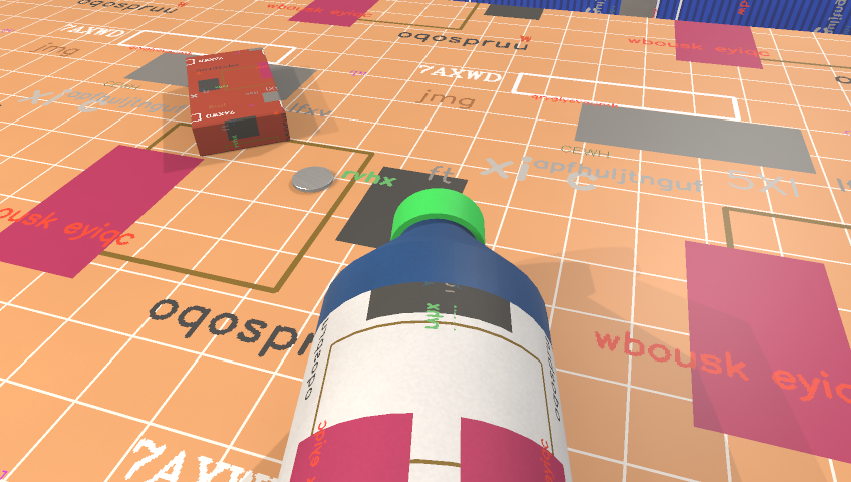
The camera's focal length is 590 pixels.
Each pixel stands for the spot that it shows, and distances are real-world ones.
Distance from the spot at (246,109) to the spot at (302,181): 5.4 centimetres
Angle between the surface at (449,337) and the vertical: 85 degrees
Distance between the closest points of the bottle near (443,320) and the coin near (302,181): 7.8 centimetres
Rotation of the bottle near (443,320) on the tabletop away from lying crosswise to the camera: 87 degrees
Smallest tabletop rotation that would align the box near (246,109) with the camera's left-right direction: 71 degrees
